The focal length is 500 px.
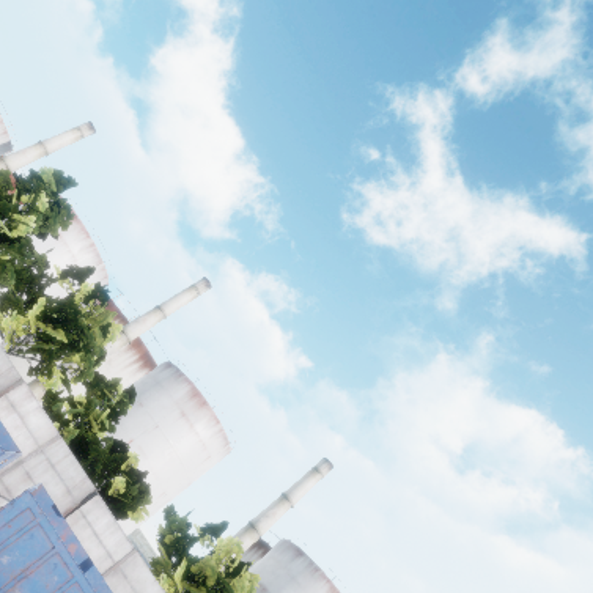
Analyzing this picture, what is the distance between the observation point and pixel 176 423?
167ft

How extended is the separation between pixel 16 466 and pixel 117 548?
5.45 metres

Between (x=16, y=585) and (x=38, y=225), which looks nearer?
(x=16, y=585)

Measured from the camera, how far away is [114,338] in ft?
89.7

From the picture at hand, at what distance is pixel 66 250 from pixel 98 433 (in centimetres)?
3056

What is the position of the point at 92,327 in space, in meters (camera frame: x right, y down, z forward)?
(-11.17, 1.70, 25.73)

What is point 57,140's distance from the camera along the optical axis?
55.7 meters

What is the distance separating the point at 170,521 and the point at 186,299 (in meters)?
32.7

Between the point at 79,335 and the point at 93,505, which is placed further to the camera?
the point at 79,335

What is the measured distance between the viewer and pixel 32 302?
25512 mm

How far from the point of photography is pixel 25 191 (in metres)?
26.2

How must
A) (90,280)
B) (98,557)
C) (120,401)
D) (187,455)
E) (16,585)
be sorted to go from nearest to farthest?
1. (16,585)
2. (98,557)
3. (120,401)
4. (187,455)
5. (90,280)

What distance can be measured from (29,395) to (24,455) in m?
2.52

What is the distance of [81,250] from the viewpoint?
53.1m

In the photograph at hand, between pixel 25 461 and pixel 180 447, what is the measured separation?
1266 inches

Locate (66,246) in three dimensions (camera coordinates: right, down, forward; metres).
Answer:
(-25.50, -5.52, 52.14)

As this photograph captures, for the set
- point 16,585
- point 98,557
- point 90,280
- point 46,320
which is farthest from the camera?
point 90,280

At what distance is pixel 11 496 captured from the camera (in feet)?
62.8

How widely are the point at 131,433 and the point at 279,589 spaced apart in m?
22.5

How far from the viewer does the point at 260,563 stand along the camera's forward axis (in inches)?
2224

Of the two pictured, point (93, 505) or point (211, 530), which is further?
point (211, 530)

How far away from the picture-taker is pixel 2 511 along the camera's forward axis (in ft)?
43.5

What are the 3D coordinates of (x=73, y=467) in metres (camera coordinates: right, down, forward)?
(-9.75, 7.41, 20.39)
